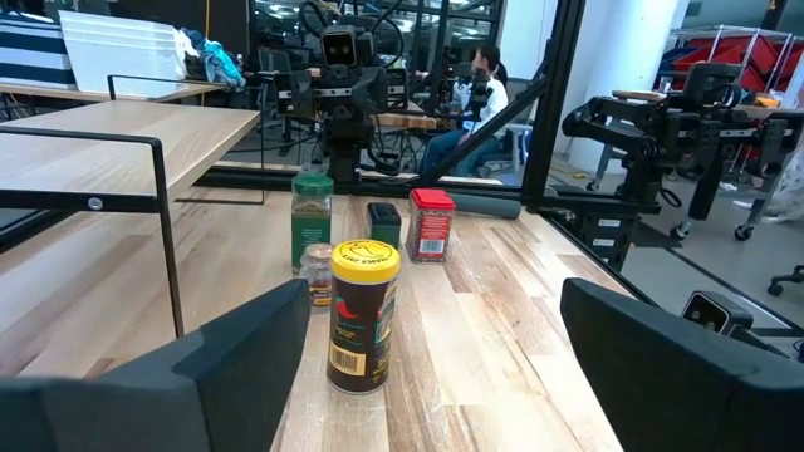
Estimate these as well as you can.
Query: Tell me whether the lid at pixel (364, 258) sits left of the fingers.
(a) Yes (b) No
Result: (a) Yes
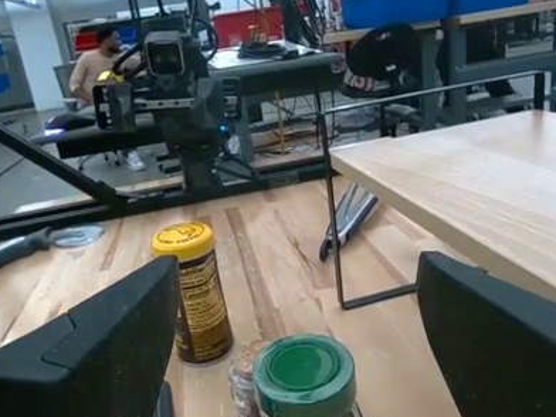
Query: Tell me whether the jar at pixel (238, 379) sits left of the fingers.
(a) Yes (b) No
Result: (a) Yes
